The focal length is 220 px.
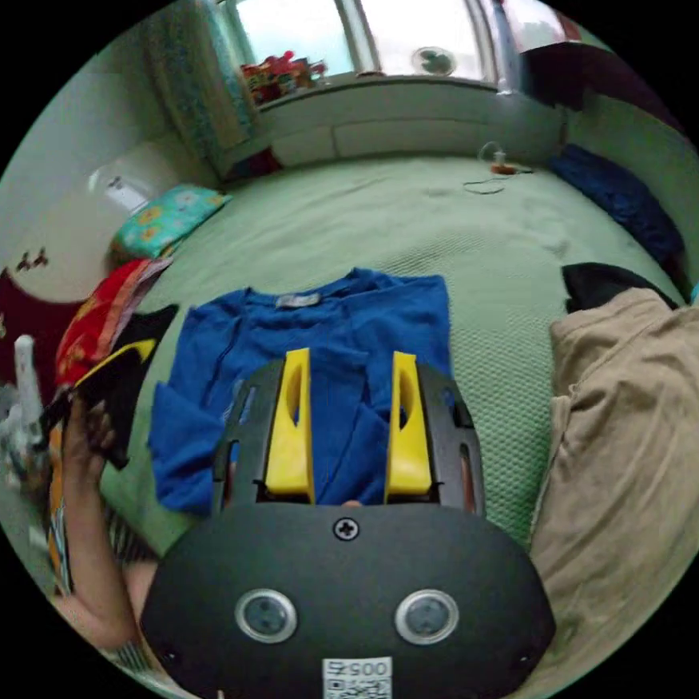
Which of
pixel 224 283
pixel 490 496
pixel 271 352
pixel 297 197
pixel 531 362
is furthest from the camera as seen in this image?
pixel 297 197

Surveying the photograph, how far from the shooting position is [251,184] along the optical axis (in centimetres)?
118.2

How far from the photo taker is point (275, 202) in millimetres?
784

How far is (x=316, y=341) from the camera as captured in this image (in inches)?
12.38

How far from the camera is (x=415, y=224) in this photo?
0.467m

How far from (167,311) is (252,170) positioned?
1.490 m

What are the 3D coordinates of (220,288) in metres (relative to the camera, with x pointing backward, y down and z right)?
(-0.474, -0.147, -0.307)

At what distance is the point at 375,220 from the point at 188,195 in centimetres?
117.7

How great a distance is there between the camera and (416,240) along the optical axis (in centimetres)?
42.3

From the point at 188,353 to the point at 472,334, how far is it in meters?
0.469

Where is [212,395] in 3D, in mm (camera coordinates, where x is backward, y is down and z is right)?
(-311, 71, -219)

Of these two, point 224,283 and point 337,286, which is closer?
point 337,286

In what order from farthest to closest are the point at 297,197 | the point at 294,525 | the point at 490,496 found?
the point at 297,197, the point at 490,496, the point at 294,525

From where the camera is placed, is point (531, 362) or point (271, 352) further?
point (271, 352)

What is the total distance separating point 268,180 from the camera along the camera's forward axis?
44.09 inches

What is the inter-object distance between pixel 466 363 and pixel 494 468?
130mm

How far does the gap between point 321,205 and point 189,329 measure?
1.821 ft

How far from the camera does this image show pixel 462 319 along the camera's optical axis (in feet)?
0.963

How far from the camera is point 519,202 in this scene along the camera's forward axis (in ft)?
1.637

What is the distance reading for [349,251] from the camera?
44.1cm

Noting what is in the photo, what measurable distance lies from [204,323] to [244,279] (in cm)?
14.1

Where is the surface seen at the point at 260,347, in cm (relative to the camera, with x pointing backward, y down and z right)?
(-33.8, -0.5, -14.1)

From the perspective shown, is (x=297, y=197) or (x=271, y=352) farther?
(x=297, y=197)
